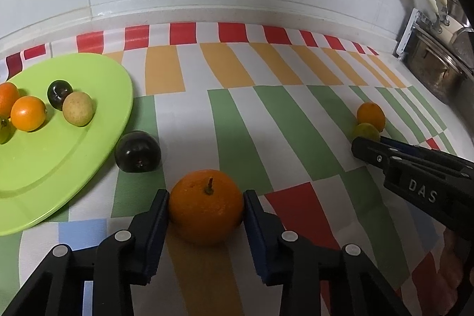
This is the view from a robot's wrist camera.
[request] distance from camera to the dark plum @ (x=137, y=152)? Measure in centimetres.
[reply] 12.8 cm
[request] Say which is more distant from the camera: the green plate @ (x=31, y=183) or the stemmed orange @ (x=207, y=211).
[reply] the green plate
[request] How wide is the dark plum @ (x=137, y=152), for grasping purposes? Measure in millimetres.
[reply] 30 mm
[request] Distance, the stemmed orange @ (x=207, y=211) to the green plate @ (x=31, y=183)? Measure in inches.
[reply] 5.2 in
